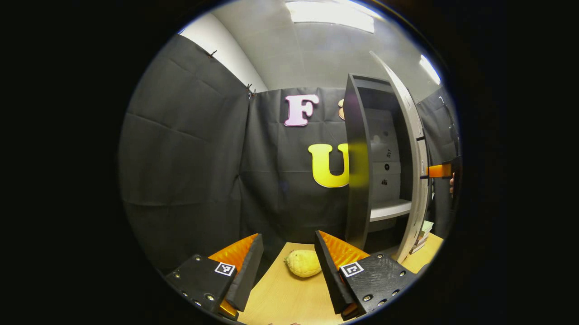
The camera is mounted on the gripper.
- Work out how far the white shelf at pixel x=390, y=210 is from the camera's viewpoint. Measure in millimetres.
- approx. 484 millimetres
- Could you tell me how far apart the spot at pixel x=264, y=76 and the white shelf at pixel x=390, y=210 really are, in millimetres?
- approx. 3471 millimetres
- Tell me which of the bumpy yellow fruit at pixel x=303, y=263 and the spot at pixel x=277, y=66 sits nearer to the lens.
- the bumpy yellow fruit at pixel x=303, y=263
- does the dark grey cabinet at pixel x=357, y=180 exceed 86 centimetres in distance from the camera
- no
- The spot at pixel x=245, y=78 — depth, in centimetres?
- approx. 211.7 centimetres
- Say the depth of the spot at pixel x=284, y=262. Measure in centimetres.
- approx. 60.2 centimetres
